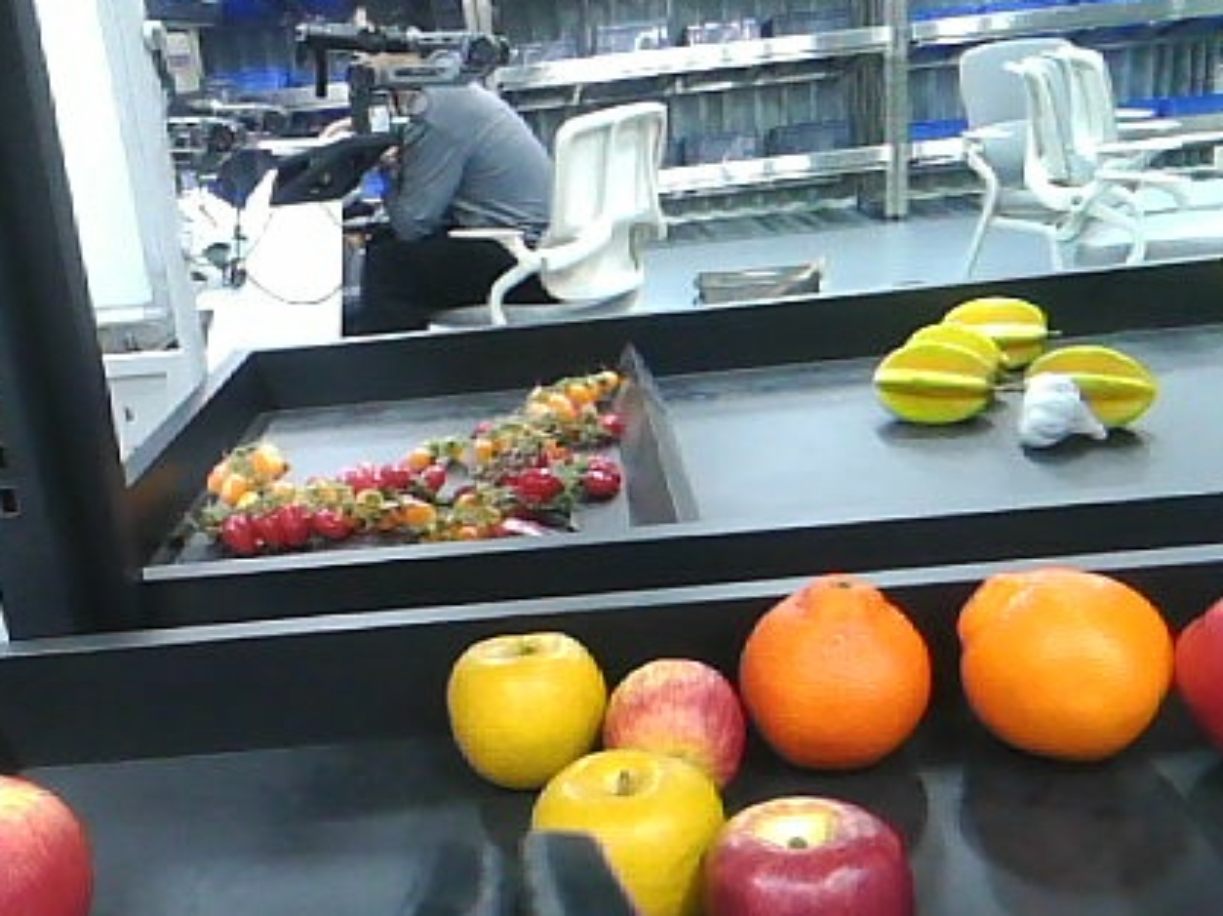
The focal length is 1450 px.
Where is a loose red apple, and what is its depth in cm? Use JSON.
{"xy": [806, 902], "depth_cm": 53.1}
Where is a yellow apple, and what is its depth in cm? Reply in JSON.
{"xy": [627, 826], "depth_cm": 58.4}
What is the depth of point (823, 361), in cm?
156.9
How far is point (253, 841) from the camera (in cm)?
72.9
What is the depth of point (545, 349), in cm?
155.9
